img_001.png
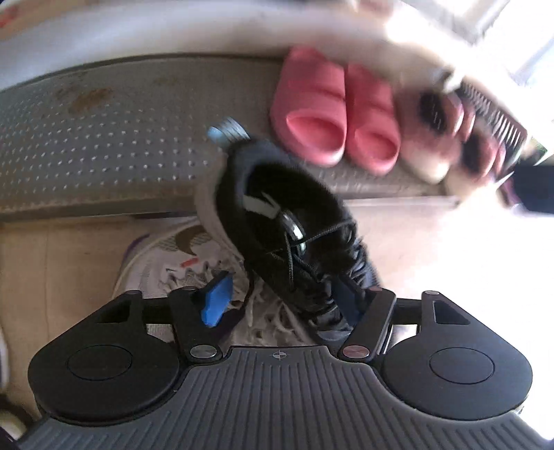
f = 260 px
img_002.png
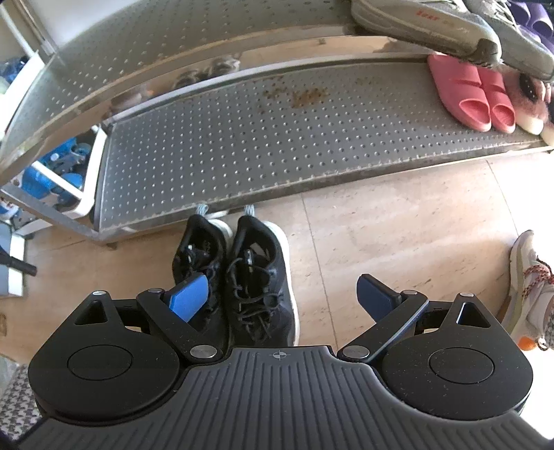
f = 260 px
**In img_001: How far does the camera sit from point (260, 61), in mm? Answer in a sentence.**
From the lens, point (260, 61) is about 414 mm away.

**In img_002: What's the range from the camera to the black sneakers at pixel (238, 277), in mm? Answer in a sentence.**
The camera depth at the black sneakers at pixel (238, 277) is 333 mm.

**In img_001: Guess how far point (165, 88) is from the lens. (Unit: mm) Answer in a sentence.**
The range from the camera to point (165, 88) is 345 mm.

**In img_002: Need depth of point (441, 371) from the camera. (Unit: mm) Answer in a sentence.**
Point (441, 371) lies at roughly 47 mm from the camera.

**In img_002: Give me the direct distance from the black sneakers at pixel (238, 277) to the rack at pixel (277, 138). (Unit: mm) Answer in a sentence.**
The black sneakers at pixel (238, 277) and the rack at pixel (277, 138) are 250 mm apart.

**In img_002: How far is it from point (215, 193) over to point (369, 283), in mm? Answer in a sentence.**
The 3D distance between point (215, 193) and point (369, 283) comes to 342 mm.

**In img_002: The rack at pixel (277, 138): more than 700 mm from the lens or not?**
No.

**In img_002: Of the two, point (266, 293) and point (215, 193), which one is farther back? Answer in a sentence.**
Of the pair point (266, 293) and point (215, 193), the one farther out is point (215, 193).

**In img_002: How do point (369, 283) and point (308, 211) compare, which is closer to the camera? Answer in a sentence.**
Looking at point (369, 283) and point (308, 211), what sits nearer the lens is point (369, 283).

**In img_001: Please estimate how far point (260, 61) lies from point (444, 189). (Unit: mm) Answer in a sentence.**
Measured point to point, point (260, 61) and point (444, 189) are 422 mm apart.

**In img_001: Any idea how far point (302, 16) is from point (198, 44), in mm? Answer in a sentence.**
Point (198, 44) lies at a distance from point (302, 16) of about 179 mm.

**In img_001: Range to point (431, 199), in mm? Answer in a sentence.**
From the lens, point (431, 199) is about 426 mm away.

